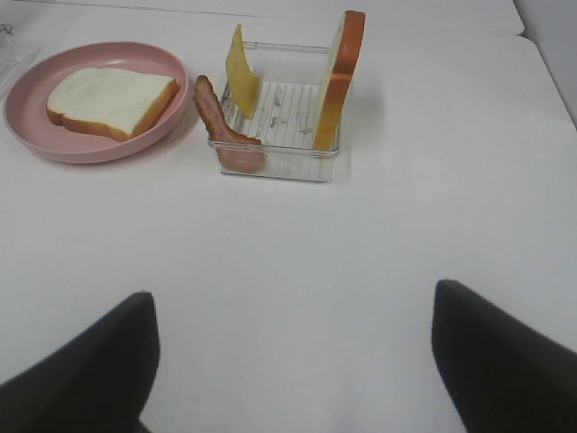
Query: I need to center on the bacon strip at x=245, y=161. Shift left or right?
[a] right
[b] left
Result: [b]
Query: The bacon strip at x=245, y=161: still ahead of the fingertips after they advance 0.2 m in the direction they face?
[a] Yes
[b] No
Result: [a]
